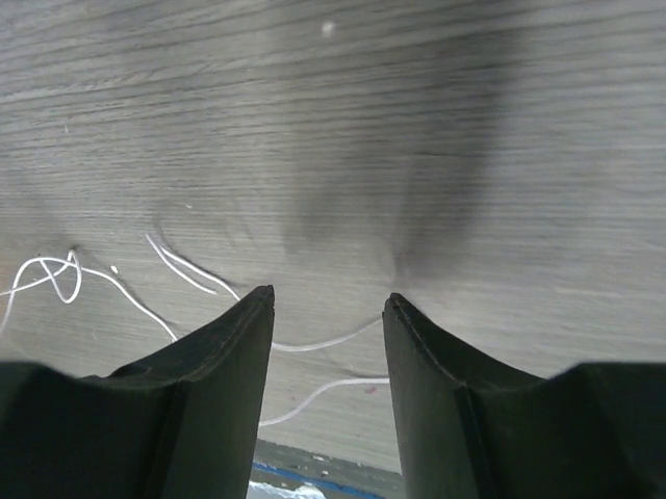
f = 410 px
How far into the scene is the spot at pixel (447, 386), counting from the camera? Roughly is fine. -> Looks like 6 centimeters.
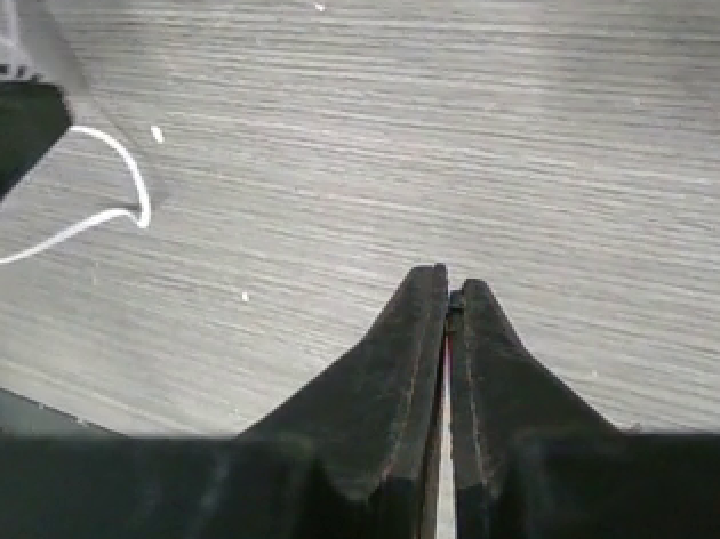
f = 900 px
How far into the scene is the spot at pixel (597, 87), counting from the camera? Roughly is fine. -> Looks like 16 centimeters.
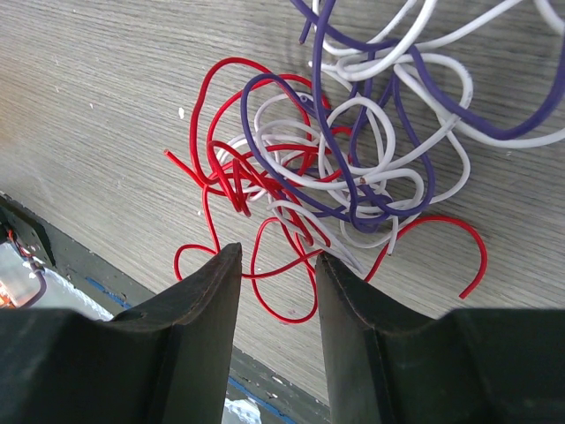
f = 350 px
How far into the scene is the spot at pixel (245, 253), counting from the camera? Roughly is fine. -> Looks like 20 centimeters.
